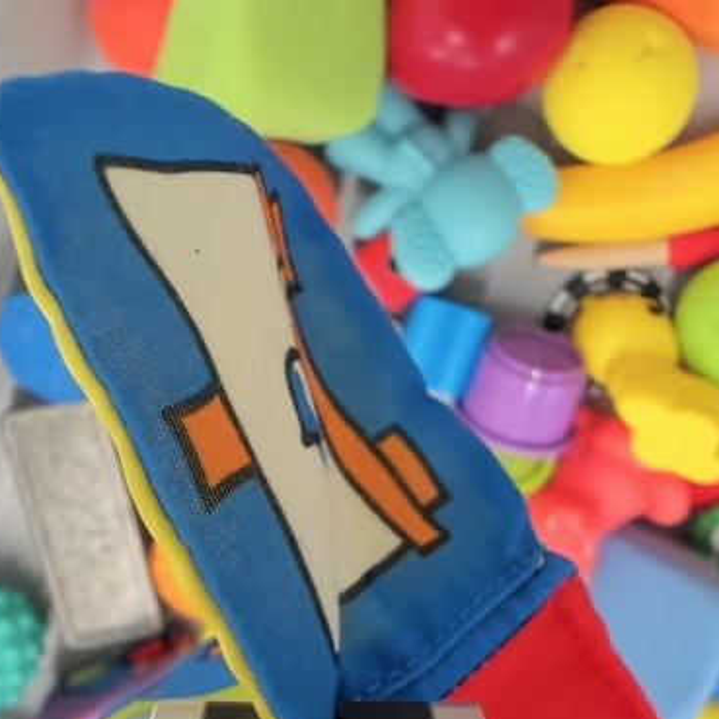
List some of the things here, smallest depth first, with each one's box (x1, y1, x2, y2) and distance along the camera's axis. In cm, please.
1. yellow ball: [542, 4, 700, 164], 40.0 cm
2. light blue rubber toy: [327, 86, 557, 292], 41.3 cm
3. purple plastic cup: [462, 325, 587, 456], 43.0 cm
4. yellow ball: [571, 292, 680, 384], 44.6 cm

